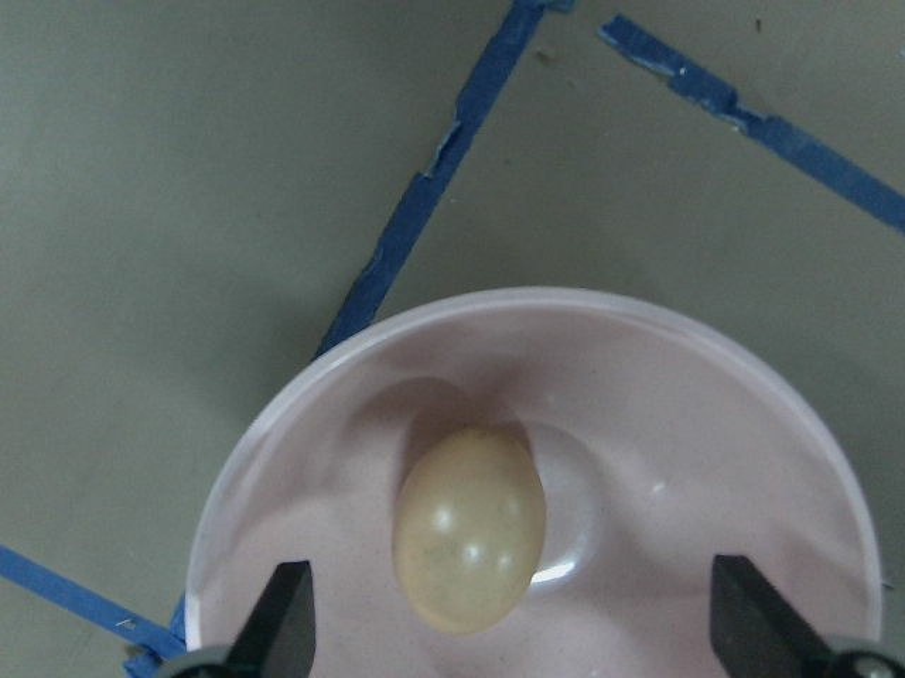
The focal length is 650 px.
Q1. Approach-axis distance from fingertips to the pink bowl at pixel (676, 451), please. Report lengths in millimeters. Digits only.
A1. 26

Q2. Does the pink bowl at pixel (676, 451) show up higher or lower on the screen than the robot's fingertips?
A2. higher

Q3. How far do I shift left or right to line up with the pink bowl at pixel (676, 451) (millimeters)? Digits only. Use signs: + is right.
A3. 49

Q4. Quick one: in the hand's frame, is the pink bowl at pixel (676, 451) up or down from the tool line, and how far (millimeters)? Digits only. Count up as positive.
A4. 24

